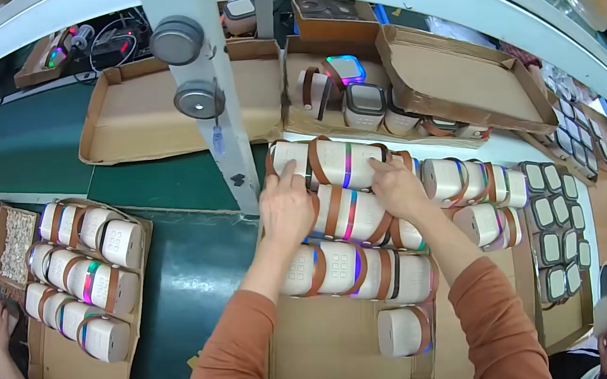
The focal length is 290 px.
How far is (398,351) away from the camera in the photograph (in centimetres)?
41.1

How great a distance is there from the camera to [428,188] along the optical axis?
542 millimetres

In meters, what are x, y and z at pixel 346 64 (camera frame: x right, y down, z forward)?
(0.101, -0.295, 0.634)

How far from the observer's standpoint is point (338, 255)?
0.46 m

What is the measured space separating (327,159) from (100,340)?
55.4 centimetres

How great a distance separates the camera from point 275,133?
0.59 metres

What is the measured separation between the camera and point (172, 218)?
567mm

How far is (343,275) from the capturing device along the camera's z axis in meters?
0.45

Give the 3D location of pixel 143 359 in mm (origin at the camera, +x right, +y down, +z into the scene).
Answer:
(-339, 358, 471)

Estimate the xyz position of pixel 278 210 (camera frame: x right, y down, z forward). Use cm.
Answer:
(-3.6, 3.0, 42.0)

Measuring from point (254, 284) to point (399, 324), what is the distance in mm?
248

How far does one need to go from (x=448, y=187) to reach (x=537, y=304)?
1.234 ft

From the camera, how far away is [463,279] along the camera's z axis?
0.31 m

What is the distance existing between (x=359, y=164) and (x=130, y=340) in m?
0.59

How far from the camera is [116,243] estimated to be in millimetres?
460

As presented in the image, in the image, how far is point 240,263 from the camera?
1.821 ft

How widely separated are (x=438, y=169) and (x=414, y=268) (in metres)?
0.33
